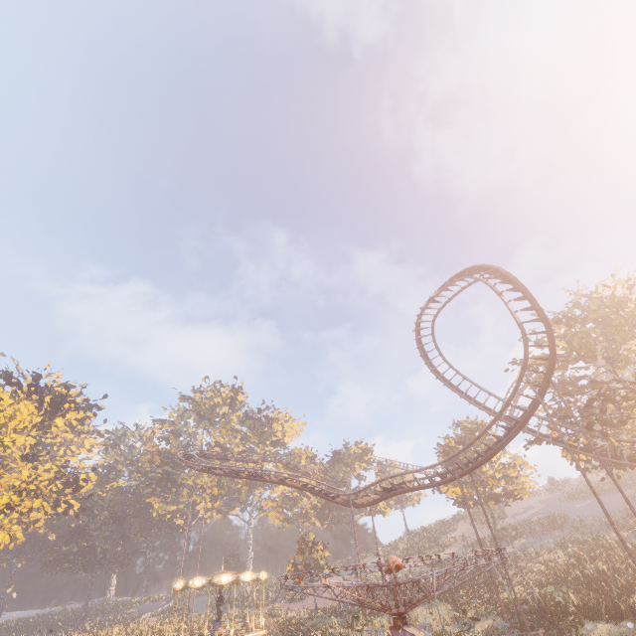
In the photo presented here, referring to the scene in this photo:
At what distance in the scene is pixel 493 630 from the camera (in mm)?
21422

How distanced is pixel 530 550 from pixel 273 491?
158 ft

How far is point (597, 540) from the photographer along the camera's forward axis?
1284 inches

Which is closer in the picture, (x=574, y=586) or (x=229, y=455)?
(x=574, y=586)

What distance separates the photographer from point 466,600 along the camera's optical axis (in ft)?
90.4

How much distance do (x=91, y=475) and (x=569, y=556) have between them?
182ft

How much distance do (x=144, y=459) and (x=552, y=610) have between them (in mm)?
59478

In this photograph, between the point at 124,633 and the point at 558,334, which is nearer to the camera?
the point at 558,334

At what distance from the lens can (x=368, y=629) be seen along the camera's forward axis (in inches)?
652

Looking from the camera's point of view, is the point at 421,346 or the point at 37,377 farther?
the point at 37,377

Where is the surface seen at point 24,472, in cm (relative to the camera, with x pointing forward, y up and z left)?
(2745, -1334, 2535)

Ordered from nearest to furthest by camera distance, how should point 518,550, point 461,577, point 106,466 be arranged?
point 461,577, point 518,550, point 106,466

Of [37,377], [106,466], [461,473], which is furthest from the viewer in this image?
[106,466]

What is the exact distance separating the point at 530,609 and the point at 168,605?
6116 centimetres

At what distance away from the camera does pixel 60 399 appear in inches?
1784

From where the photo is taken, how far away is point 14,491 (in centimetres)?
2748

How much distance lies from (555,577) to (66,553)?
71.1 m

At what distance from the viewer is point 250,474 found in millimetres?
35062

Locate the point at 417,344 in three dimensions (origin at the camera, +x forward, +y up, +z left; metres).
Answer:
(31.28, -2.59, -9.82)

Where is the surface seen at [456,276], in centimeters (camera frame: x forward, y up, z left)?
(2666, 346, -1162)

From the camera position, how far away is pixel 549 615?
727 inches

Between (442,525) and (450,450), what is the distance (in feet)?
106

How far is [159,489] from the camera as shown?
6034 cm
